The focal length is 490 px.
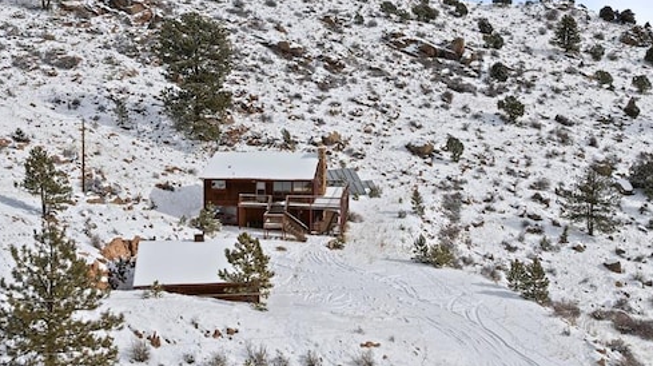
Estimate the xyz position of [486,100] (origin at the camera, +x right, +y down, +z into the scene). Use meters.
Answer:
(17.93, -9.29, 56.03)

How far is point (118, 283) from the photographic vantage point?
20350 millimetres

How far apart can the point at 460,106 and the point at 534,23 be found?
119 feet

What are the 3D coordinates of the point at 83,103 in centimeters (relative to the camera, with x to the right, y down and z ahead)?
(-1979, -646, 3808)

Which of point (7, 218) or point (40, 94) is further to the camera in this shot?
point (40, 94)

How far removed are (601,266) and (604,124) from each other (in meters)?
28.7

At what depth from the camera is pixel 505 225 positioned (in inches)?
1363

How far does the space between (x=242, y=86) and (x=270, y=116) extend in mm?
5708

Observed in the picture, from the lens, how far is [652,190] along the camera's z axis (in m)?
39.9

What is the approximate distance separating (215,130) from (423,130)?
21069mm

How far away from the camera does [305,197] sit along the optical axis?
3161 cm

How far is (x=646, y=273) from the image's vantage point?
29.6m

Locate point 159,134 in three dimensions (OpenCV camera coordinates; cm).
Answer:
(-1353, -394, 3845)

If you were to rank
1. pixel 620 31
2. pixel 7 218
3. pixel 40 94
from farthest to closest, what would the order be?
1. pixel 620 31
2. pixel 40 94
3. pixel 7 218

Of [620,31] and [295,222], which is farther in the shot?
[620,31]

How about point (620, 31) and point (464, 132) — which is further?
point (620, 31)

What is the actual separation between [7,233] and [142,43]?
34119mm

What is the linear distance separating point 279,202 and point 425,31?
45.0 metres

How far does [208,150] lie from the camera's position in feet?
128

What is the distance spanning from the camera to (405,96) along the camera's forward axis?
5396 centimetres

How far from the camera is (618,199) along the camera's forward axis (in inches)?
1530

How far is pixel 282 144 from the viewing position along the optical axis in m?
41.1

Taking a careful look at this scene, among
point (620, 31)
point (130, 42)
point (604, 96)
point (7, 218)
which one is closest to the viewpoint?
point (7, 218)
